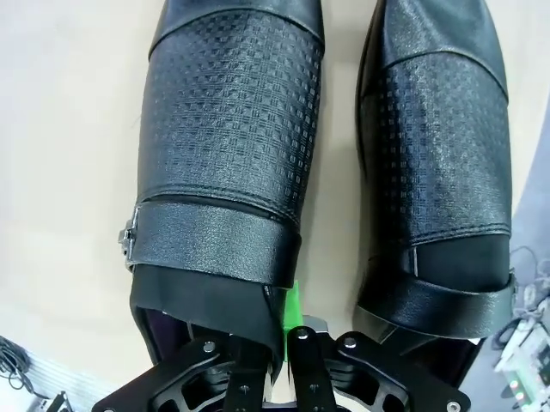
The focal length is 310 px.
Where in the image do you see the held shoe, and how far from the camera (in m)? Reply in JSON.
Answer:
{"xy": [228, 154], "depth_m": 0.103}

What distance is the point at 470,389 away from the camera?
66.19 inches

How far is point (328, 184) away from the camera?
0.583 ft

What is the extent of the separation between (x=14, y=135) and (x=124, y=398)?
21.6 centimetres

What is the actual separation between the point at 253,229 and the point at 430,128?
0.261ft

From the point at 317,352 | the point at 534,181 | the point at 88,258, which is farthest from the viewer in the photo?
the point at 534,181

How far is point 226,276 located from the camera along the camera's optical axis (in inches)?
3.87

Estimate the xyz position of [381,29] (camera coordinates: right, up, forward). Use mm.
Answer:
(47, 81, 116)

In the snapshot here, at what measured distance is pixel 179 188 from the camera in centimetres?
10.2

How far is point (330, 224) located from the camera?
18.9 centimetres

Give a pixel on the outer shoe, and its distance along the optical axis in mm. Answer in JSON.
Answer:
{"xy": [438, 154], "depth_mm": 109}

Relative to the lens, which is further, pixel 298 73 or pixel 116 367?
pixel 116 367

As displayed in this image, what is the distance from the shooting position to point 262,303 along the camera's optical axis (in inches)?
3.94

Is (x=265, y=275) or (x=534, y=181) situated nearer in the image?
(x=265, y=275)

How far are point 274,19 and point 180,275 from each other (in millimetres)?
101

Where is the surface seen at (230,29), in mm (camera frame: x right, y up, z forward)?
(-17, 70, 104)

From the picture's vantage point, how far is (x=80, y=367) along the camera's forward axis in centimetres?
29.1

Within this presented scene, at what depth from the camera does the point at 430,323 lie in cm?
10.3

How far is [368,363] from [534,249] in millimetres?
1726
